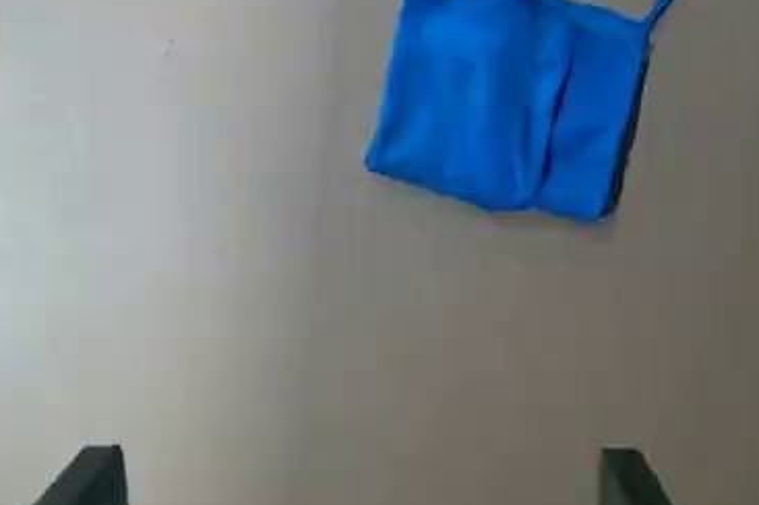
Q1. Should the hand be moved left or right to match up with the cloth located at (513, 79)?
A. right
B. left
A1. A. right

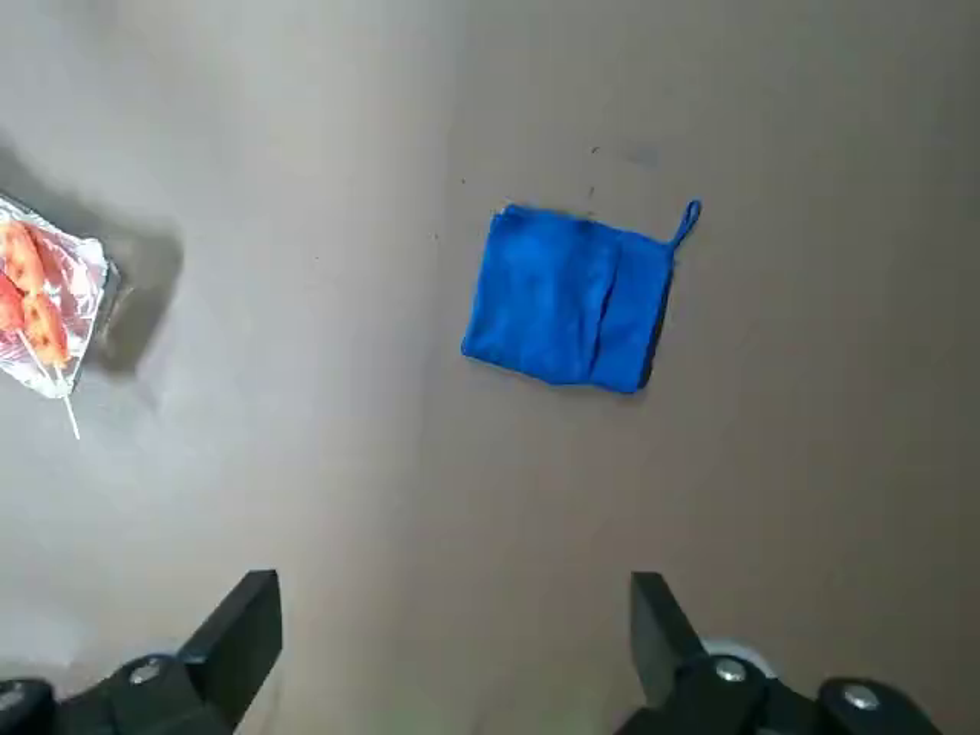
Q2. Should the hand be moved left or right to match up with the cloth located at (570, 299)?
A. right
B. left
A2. A. right

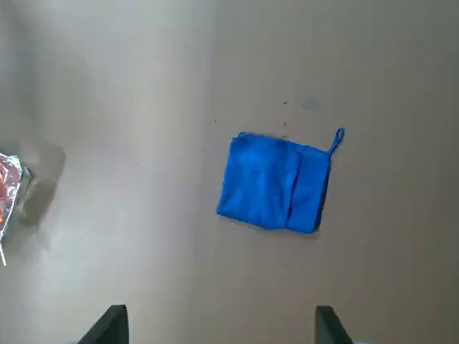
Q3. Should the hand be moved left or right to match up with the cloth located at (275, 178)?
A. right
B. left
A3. A. right

